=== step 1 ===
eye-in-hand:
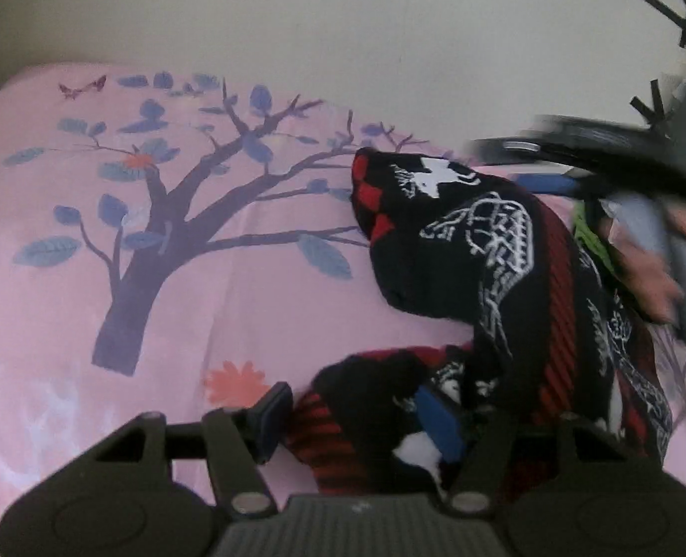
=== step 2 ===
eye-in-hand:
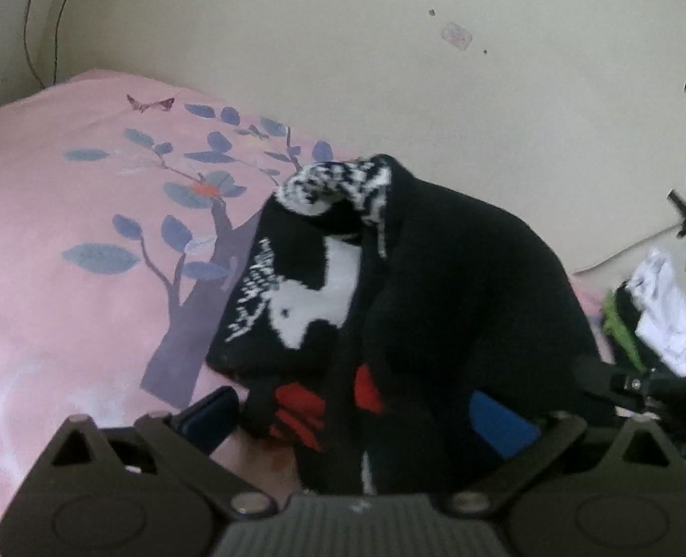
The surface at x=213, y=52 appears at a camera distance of 39.0 cm.
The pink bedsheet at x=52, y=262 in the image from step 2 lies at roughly 15.7 cm from the camera.
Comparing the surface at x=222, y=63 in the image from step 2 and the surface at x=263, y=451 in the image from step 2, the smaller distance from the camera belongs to the surface at x=263, y=451 in the image from step 2.
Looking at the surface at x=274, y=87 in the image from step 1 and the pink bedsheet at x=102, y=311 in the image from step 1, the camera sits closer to the pink bedsheet at x=102, y=311 in the image from step 1.
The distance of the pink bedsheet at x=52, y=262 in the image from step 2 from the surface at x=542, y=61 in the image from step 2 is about 52.4 cm.
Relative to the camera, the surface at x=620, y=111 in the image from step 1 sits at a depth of 41.8 cm.
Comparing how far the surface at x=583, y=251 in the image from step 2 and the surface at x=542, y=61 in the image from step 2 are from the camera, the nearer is the surface at x=542, y=61 in the image from step 2.
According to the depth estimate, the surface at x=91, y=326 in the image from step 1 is 14.7 cm from the camera.
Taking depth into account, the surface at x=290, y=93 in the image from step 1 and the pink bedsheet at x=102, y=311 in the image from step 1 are 37.2 cm apart.
